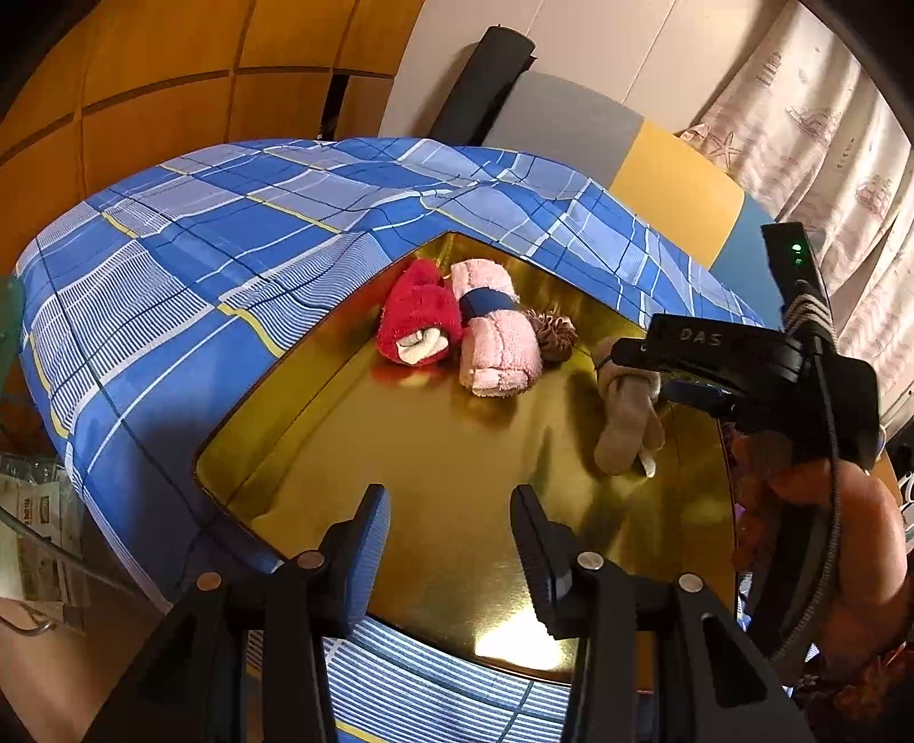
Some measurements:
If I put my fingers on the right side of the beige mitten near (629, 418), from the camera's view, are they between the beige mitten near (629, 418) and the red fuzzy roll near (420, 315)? no
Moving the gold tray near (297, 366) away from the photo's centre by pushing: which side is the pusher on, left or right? right
